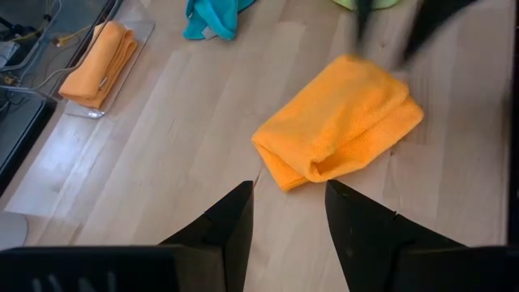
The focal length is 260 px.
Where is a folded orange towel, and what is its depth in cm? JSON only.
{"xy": [340, 122], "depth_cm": 26.4}
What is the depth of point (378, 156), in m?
0.277
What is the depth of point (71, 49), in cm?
55.2
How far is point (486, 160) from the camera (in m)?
0.242
